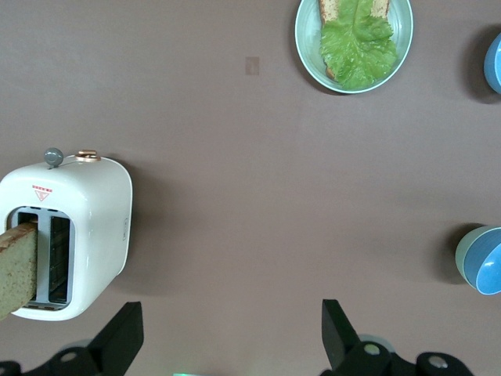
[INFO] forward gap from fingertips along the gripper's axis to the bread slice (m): 0.220
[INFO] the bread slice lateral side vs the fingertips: left
